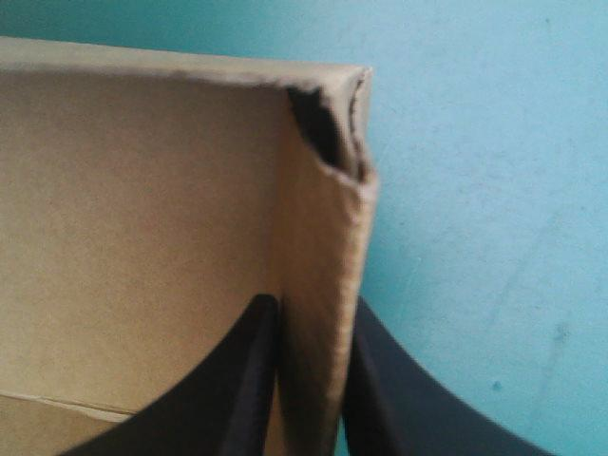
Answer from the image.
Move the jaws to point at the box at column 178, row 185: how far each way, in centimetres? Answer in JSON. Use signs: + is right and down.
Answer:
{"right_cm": -5.0, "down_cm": -1.7}
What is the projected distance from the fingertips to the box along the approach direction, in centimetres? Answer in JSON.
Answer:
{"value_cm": 6.9}
